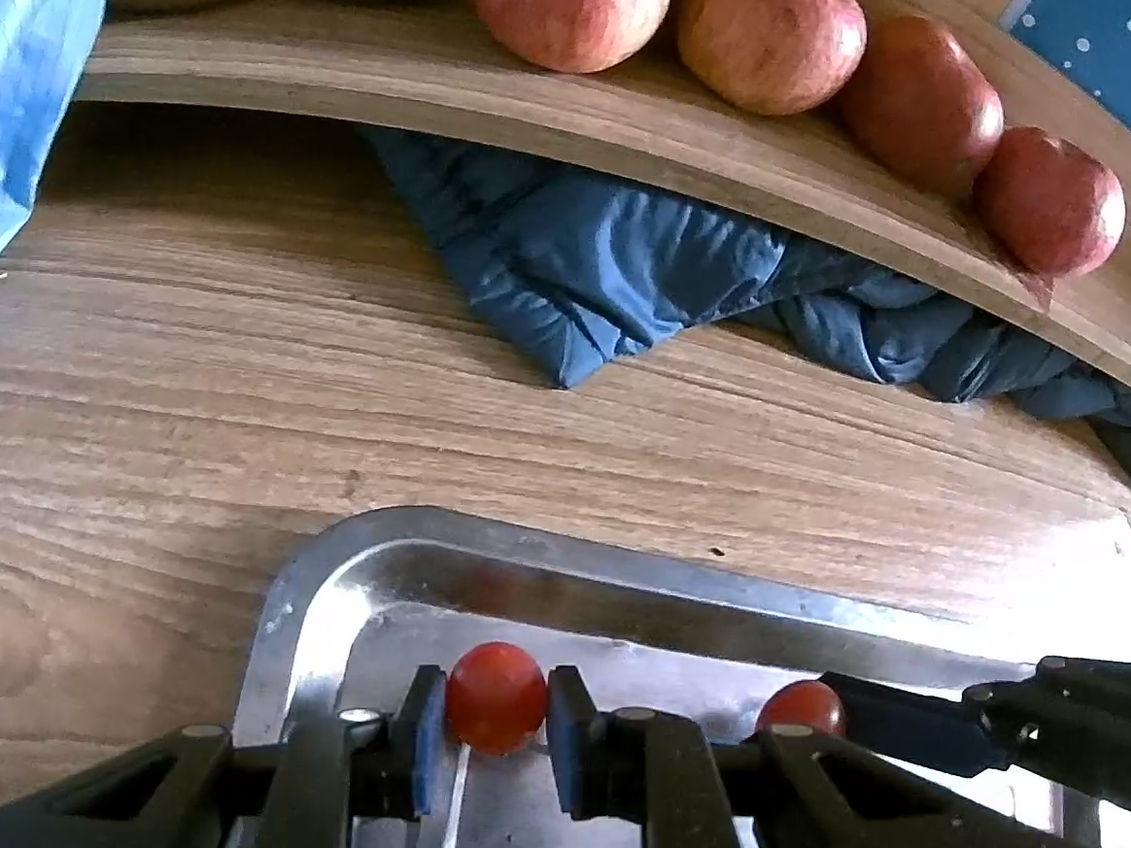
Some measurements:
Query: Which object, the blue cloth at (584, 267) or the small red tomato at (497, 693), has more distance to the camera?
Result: blue cloth
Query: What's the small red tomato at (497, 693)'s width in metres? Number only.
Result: 0.024
